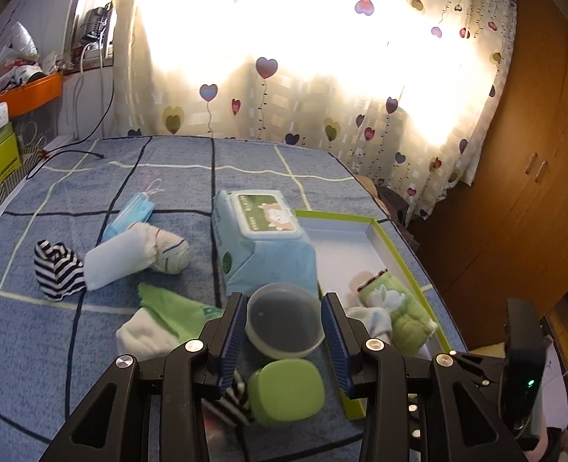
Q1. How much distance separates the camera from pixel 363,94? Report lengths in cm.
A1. Pixel 363,94 sits about 62.4 centimeters away.

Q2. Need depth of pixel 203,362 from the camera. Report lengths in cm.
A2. 7.3 centimeters.

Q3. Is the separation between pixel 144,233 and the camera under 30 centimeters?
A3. yep

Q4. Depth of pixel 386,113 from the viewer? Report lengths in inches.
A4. The depth is 29.2 inches.

